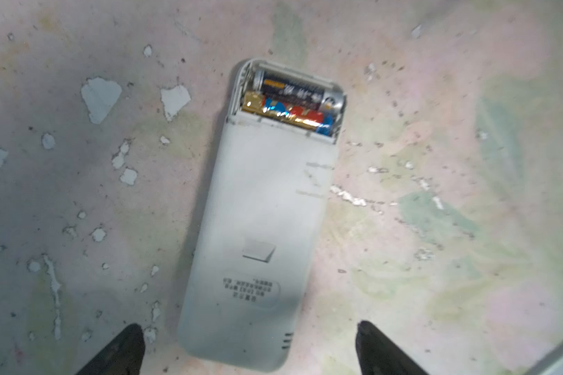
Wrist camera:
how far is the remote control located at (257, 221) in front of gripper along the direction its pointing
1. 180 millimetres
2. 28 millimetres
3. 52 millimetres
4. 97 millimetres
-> 2.
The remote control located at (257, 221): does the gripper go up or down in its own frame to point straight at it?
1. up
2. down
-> 1.
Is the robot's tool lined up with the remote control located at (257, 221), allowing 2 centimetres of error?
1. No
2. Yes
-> 1.
